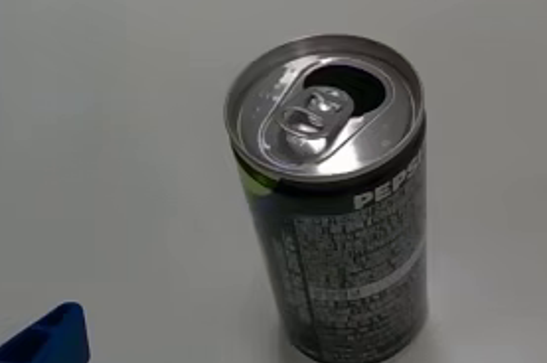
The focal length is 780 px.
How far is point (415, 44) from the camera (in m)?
0.359
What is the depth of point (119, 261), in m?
0.282
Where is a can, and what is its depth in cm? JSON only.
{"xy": [330, 160], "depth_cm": 18.4}
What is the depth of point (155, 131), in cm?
32.8
